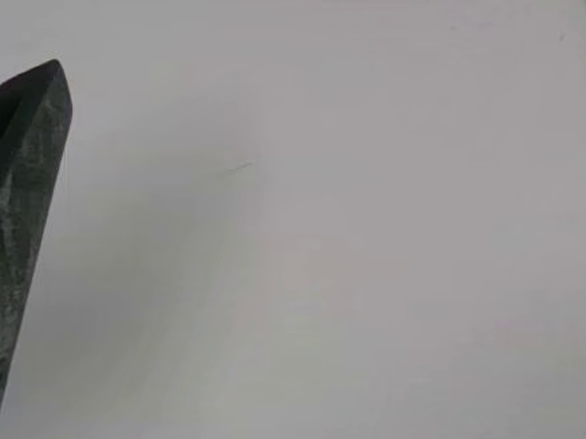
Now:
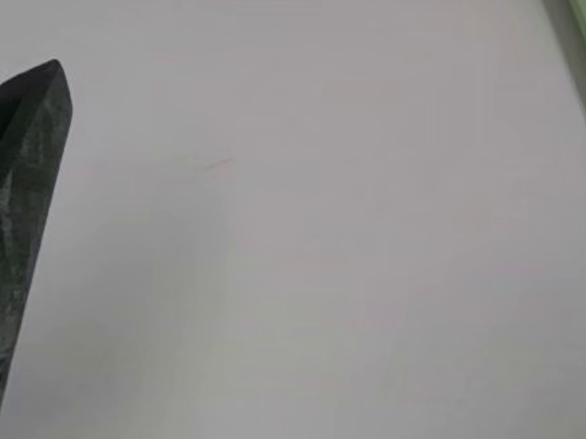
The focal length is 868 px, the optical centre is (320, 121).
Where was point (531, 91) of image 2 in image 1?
[573, 106]
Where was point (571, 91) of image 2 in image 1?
out of view
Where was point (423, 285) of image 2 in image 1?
[443, 312]
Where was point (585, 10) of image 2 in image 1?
out of view
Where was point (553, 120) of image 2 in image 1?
out of view
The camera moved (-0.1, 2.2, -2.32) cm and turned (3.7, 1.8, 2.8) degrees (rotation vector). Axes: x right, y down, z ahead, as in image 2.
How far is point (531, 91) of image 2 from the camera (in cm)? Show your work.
Same point in image 1: (573, 106)
Lens distortion: small
Corrected for the turn = (573, 106) rotated by (-3.7, -1.8, -2.8) degrees = (544, 150)
Parallax in y = 150 − 91 = 59 px
Pixels from centre = 150 − 121 = 29 px
Depth = (focal length × move down − pixels from centre × move ahead) / parallax = (868 × 2.2 − 29 × (-2.32)) / 59 = (1909.6 − (-67.28)) / 59 = 1976.88 / 59 = 33.5 cm
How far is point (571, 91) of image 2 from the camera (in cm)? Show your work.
Same point in image 1: out of view, so can't triangulate
Estimated depth ≈ 33.4 cm
